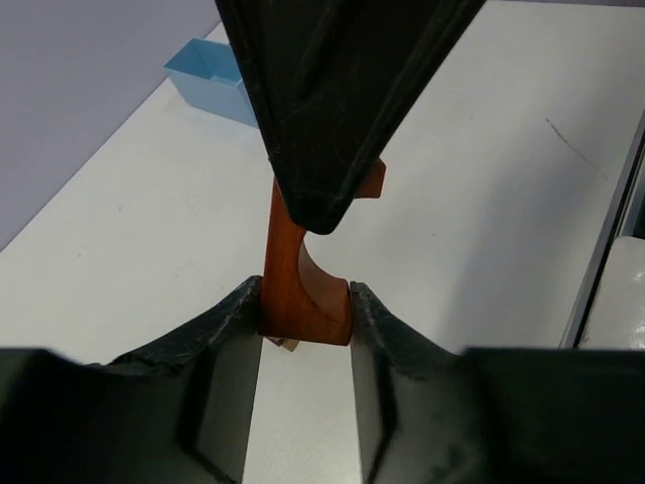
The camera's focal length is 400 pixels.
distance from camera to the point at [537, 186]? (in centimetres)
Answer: Close to 40.4 cm.
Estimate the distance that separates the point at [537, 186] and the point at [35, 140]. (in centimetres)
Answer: Around 67.4 cm.
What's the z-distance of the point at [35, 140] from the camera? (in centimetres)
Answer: I'd estimate 57.7 cm.
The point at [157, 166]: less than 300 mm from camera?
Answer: no
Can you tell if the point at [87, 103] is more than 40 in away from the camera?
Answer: no
